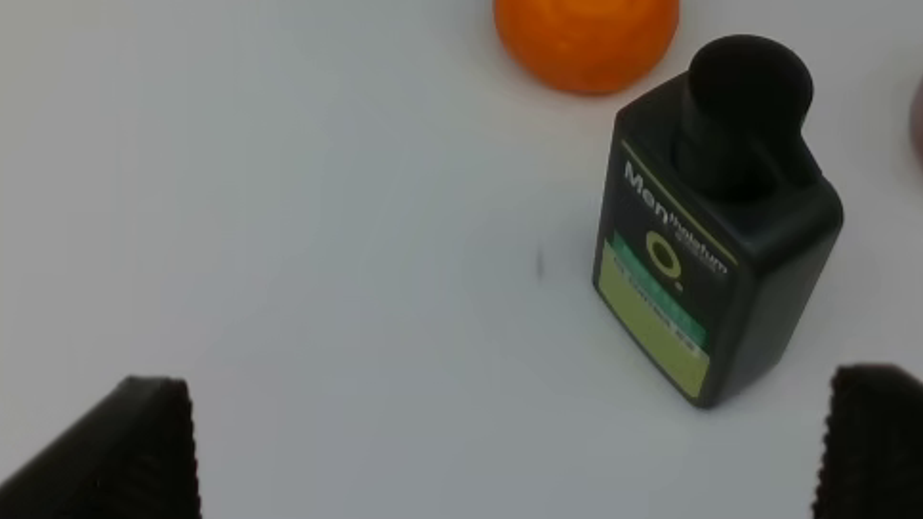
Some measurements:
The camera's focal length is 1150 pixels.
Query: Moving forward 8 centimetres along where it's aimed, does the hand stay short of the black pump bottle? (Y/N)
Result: Y
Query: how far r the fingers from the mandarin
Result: The mandarin is 32.4 centimetres away.
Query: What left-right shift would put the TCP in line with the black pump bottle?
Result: It's 6.3 centimetres to the right.
